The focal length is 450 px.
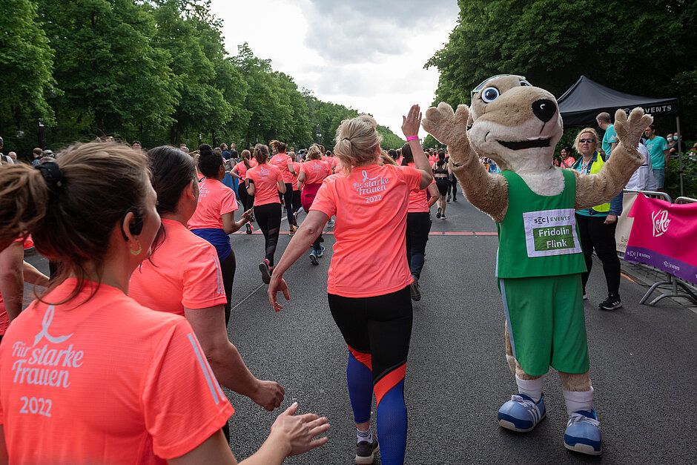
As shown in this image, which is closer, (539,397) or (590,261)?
(539,397)

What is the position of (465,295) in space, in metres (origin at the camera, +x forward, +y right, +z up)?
(6.20, 1.60, -0.86)

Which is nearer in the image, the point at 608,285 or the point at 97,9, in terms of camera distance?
the point at 608,285

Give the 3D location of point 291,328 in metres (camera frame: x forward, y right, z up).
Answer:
(5.18, -0.66, -1.10)

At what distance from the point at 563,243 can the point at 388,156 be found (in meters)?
1.32

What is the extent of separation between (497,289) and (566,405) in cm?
353

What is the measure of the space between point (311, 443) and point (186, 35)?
35243 mm

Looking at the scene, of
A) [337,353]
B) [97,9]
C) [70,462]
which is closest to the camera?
[70,462]

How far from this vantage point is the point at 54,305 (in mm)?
1049

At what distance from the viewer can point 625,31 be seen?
18.8 m

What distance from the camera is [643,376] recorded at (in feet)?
12.5

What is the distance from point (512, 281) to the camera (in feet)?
9.84

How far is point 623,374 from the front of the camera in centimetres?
385

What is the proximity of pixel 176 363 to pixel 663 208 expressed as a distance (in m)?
6.19

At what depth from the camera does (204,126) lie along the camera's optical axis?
3309 cm

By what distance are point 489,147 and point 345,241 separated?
138cm

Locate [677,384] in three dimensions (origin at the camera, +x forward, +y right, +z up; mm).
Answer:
(3645, 2641, -1221)

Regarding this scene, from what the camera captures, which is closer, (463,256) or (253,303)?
(253,303)

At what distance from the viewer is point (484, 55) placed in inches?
863

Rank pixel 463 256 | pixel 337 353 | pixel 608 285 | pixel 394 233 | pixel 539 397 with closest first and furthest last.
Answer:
pixel 394 233, pixel 539 397, pixel 337 353, pixel 608 285, pixel 463 256

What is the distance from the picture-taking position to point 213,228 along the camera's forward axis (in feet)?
14.7

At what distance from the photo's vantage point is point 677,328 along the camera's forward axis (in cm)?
484

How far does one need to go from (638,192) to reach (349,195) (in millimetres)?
5638
